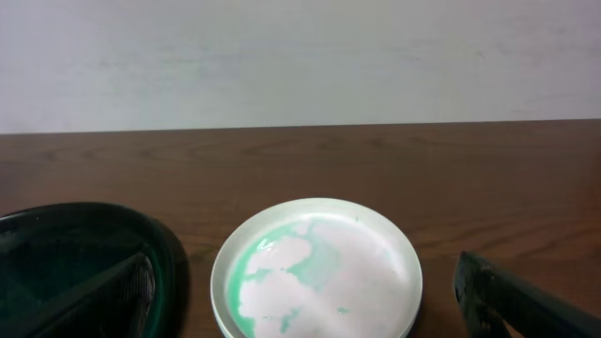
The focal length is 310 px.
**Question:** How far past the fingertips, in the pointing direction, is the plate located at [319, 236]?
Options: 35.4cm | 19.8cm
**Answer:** 19.8cm

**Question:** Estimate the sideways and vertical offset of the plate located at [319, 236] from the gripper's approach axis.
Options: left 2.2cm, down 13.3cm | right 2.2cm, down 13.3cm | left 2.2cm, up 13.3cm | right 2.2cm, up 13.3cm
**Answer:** right 2.2cm, down 13.3cm

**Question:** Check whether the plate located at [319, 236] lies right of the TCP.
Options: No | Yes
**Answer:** Yes

